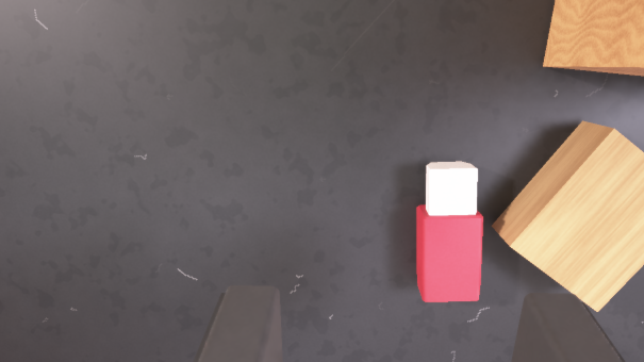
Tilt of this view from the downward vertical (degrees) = 14
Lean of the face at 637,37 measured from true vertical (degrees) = 0
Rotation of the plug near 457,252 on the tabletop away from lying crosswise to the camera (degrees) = 88
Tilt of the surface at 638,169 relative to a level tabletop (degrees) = 0
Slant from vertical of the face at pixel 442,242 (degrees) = 90
